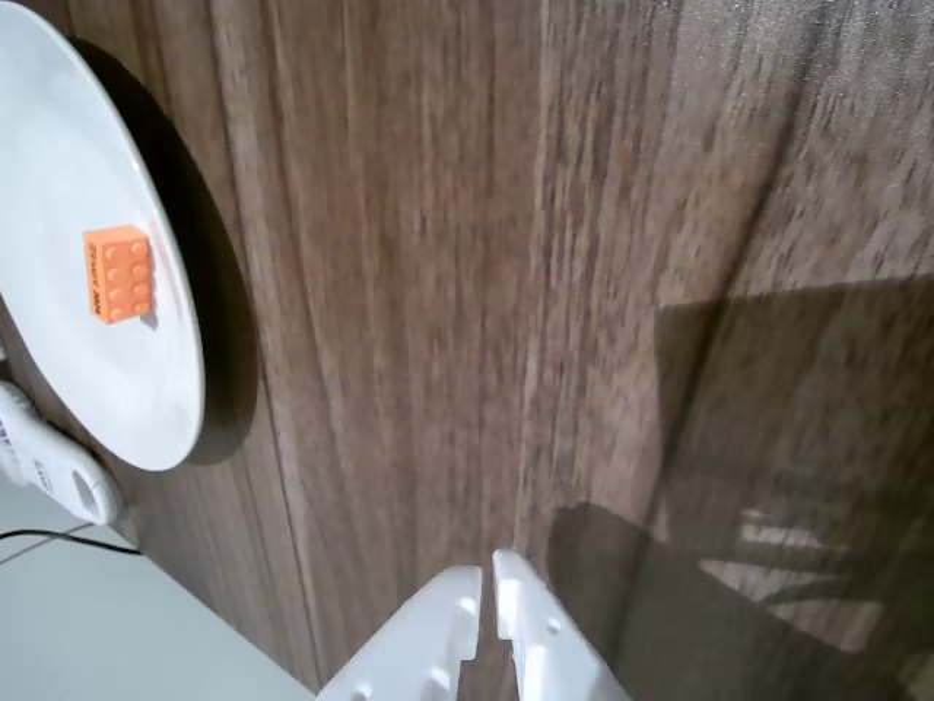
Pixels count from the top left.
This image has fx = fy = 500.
[request] Estimate how far the plate seen at (x=75, y=161) lies from the lego block seen at (x=117, y=275) in the physical scene. (Unit: cm) Roughly is fine. Answer in a sentence.
[reply] Going straight from the lego block seen at (x=117, y=275) to the plate seen at (x=75, y=161) covers 7 cm.
[request] Estimate how far from the lens the plate seen at (x=75, y=161) is. (Unit: cm) Roughly is fine. Answer in a sentence.
[reply] The scene depth at the plate seen at (x=75, y=161) is 22 cm.
[request] how long is the lego block seen at (x=117, y=275)
(Unit: cm) Roughly is fine. Answer in a sentence.
[reply] The length of the lego block seen at (x=117, y=275) is about 4 cm.
